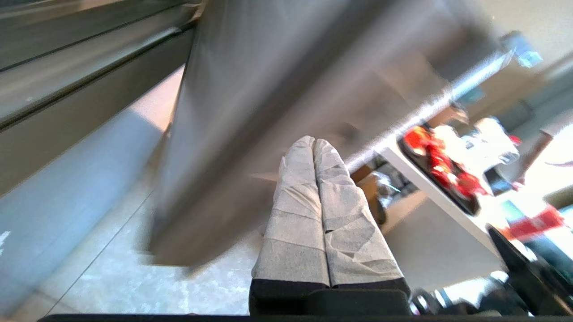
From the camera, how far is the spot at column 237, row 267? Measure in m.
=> 1.293 m.
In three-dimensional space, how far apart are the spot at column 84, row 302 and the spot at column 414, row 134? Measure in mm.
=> 1172 mm.
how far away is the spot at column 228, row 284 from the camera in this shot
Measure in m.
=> 1.220 m.
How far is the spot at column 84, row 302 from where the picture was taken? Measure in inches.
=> 34.5 in.
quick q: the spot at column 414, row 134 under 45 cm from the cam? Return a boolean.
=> False
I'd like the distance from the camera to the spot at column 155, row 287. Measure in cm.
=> 104.4 cm.
